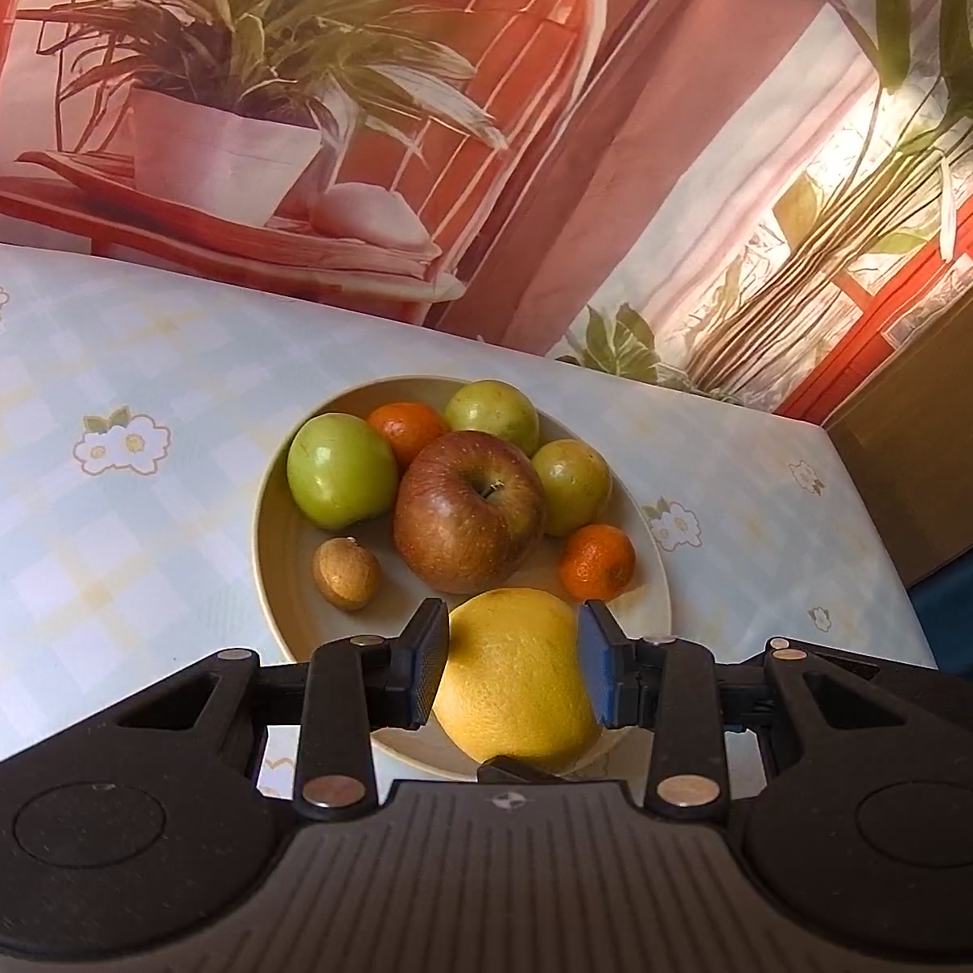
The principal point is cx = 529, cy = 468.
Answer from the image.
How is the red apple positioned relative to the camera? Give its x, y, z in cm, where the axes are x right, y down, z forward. (-1.4, 1.1, 22.3)
